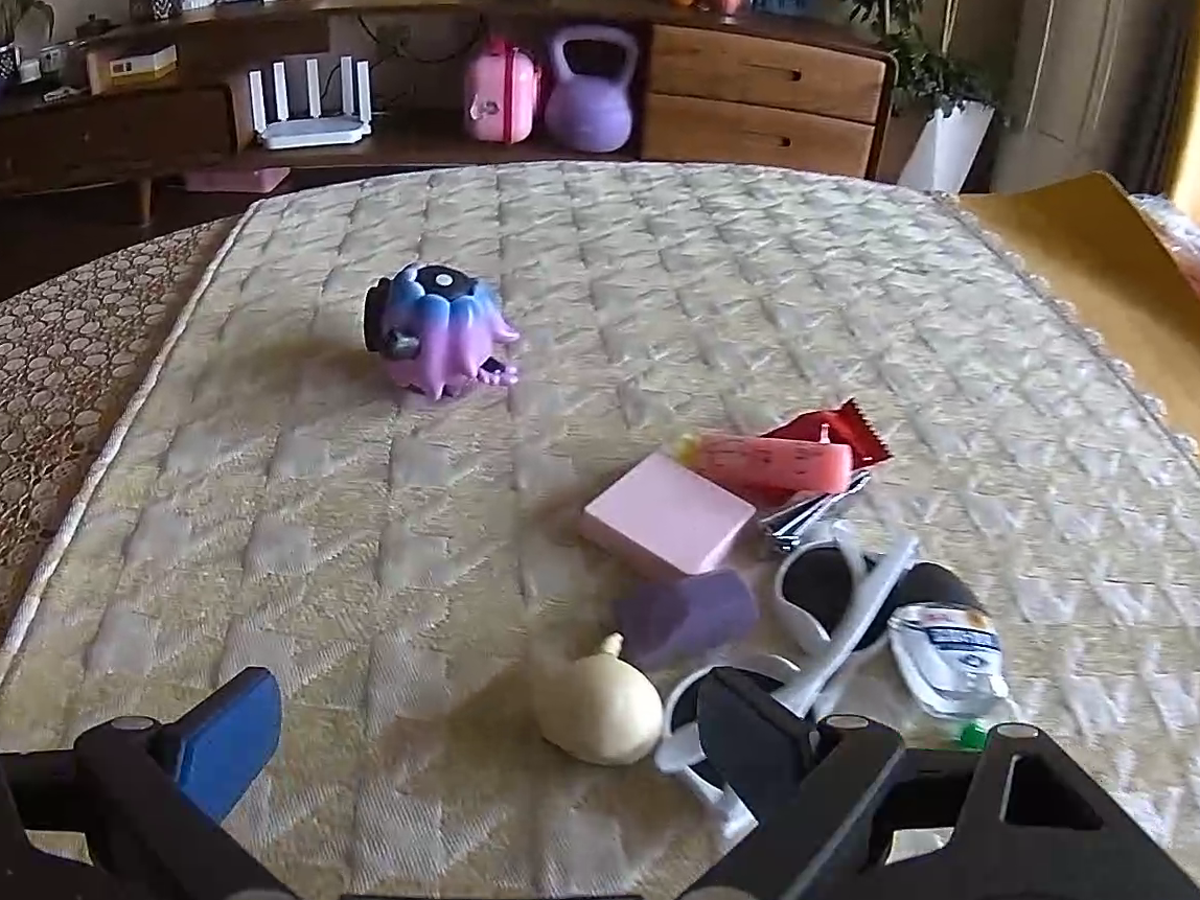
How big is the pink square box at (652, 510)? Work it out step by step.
Actual size ≈ 4.4 cm
Endpoints: (611, 485), (725, 556)
Apparent size = √((725 − 611)² + (556 − 485)²) = 134 px
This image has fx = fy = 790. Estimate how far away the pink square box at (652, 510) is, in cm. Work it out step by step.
Depth = focal length × actual size / apparent size = 790 × 4.4 / 134 = 25.9 cm
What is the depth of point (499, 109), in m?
1.446
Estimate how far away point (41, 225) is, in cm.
164.6
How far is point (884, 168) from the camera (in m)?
1.464
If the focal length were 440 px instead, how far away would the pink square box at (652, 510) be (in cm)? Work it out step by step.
Depth = focal length × actual size / apparent size = 440 × 4.4 / 134 = 14.4 cm
